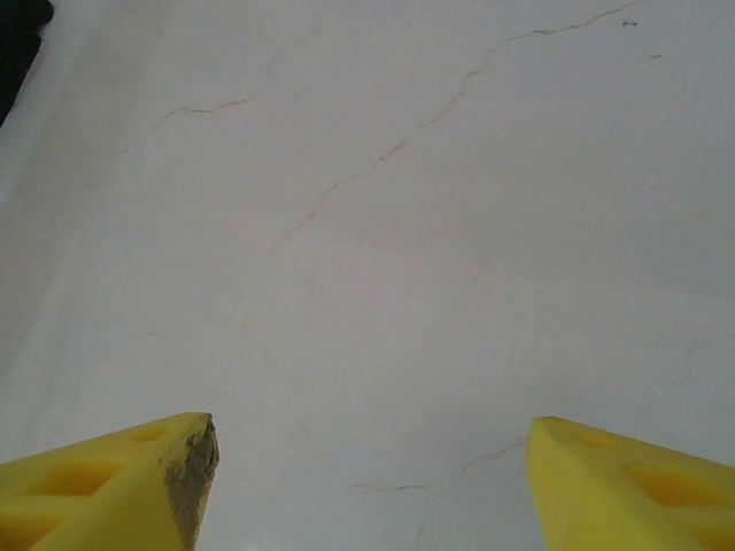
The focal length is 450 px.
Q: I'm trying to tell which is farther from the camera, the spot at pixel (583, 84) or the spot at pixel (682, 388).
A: spot at pixel (583, 84)
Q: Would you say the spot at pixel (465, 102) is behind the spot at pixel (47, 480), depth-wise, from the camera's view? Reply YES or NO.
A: YES
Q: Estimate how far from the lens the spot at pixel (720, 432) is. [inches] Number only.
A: 6.8
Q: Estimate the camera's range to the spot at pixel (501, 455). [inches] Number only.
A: 7.9
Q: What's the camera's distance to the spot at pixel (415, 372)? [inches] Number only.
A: 8.8
